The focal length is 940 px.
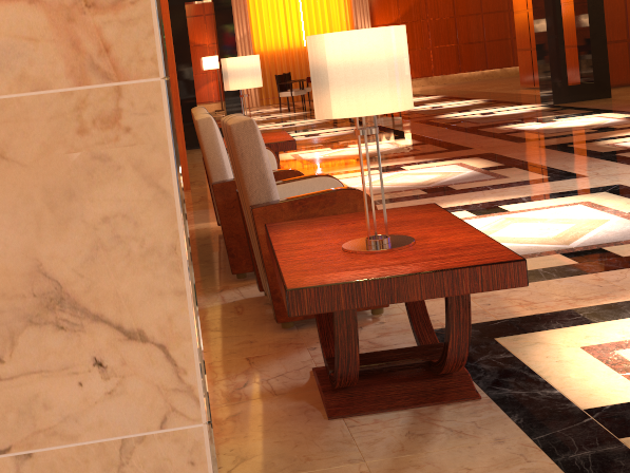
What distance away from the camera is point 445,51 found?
1035 inches

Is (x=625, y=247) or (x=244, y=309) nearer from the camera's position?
(x=244, y=309)

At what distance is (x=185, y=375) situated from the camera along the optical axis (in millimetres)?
1626

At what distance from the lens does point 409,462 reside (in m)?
2.82

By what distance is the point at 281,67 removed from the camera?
1007 inches

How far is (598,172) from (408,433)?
206 inches

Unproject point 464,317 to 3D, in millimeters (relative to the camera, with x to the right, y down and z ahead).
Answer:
(470, 250, 3006)

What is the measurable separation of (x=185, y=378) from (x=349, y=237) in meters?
1.86

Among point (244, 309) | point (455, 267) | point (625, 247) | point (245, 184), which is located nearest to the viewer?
point (455, 267)

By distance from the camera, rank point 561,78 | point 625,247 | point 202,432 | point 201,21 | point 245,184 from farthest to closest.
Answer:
point 201,21
point 561,78
point 625,247
point 245,184
point 202,432

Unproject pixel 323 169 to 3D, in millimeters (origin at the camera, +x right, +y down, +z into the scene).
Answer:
(89, -713, 9927)

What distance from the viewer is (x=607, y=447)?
2791 mm

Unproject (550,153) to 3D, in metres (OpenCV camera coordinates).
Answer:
(2.30, -0.81, 9.20)

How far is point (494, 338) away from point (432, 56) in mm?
23205

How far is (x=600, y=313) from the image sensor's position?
403 centimetres

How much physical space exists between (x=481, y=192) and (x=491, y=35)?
20.1m

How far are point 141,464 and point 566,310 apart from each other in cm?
282

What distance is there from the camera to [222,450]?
3040 millimetres

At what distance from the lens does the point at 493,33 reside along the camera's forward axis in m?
26.4

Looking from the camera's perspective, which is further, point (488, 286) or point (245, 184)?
point (245, 184)

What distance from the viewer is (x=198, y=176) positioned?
10506mm

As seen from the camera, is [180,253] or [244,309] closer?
[180,253]

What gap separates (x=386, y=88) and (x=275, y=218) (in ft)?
4.16
